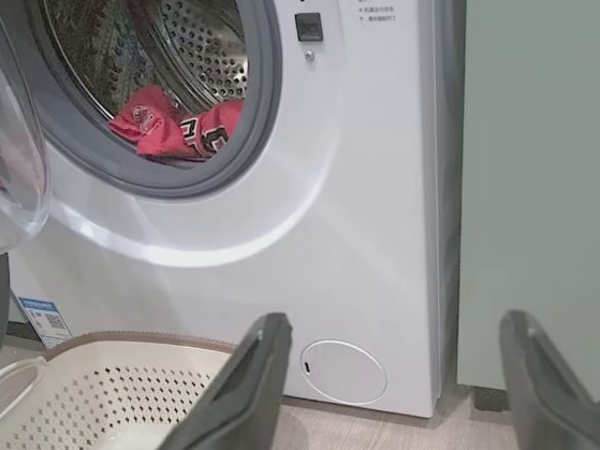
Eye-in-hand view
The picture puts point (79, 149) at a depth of 0.689 m.
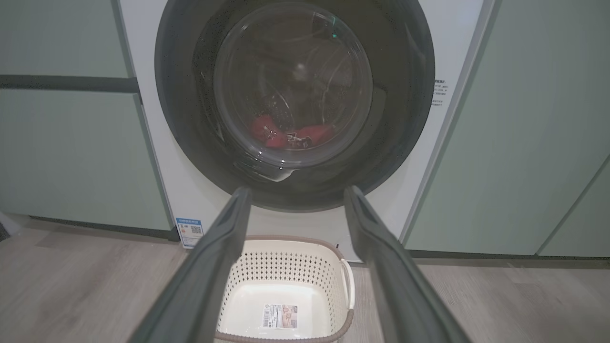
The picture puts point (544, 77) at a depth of 0.431 m.
